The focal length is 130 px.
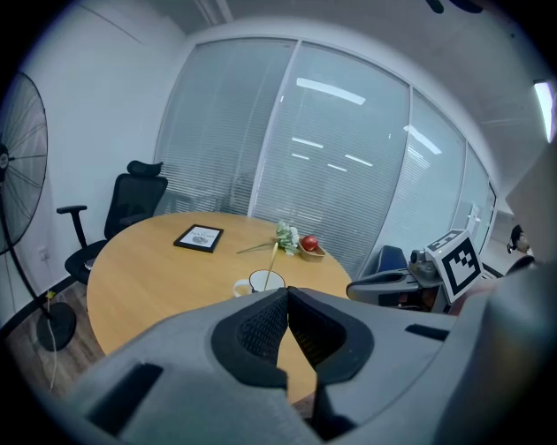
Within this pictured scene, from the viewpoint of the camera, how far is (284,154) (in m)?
0.88

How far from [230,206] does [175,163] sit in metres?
0.65

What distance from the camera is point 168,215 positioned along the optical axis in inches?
24.09

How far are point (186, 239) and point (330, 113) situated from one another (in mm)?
1161

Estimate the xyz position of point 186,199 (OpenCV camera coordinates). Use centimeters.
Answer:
(-80.0, -19.6, 103.6)

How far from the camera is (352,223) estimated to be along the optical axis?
38.37 inches

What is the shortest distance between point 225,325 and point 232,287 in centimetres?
32.1

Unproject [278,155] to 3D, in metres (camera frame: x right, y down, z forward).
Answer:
(-0.004, -0.469, 0.880)

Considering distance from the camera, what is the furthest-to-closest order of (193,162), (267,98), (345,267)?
1. (345,267)
2. (193,162)
3. (267,98)

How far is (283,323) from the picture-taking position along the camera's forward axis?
90 mm

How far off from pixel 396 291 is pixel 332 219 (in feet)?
2.95

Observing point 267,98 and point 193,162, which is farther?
point 193,162

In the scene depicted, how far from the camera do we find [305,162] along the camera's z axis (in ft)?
2.88

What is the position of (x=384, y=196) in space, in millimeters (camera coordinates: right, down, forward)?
(846, -209, 895)

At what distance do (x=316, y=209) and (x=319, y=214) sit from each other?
0.152ft

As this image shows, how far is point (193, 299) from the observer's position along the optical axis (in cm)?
25.8

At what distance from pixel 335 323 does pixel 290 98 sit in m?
1.18

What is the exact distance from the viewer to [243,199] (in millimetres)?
1002

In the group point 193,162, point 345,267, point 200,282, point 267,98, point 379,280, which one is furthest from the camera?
point 345,267

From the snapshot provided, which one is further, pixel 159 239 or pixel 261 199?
pixel 261 199

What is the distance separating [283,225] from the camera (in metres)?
0.64

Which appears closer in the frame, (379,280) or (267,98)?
(379,280)

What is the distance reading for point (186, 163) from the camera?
0.95 m
